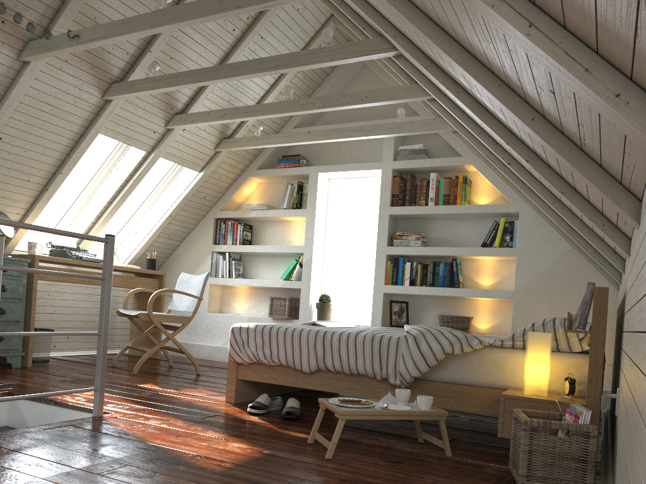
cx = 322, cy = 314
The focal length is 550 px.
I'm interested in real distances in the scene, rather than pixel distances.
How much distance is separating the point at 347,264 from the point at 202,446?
330cm

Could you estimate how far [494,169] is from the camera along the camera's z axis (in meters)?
3.77

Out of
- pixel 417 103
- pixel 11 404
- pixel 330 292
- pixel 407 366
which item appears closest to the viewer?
pixel 407 366

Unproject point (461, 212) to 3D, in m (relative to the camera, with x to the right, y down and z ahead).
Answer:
(1.09, -0.80, 4.35)

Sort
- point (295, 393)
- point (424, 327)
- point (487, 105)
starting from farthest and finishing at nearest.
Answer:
point (295, 393) > point (424, 327) > point (487, 105)

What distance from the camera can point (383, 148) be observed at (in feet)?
15.3

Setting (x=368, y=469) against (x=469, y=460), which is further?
(x=469, y=460)

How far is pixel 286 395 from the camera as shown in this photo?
138 inches

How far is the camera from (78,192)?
4.63 m

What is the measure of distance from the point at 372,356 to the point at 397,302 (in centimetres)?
196

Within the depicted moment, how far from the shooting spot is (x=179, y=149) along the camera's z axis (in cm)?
455

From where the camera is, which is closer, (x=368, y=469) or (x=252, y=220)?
(x=368, y=469)

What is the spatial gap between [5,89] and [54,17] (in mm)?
528

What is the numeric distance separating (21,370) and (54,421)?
1226 millimetres

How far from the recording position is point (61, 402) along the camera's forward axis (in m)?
2.77

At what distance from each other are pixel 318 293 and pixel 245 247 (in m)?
0.84

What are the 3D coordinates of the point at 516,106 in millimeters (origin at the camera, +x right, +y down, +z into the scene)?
(490, -525, 1401)

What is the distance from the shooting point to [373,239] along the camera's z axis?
16.7ft

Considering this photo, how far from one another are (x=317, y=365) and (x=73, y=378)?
69.7 inches

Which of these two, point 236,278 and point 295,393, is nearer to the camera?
point 295,393

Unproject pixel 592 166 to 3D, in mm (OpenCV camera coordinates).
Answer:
(641, -350, 1318)

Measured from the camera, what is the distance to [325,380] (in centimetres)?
283

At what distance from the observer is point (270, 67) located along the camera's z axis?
10.2 feet
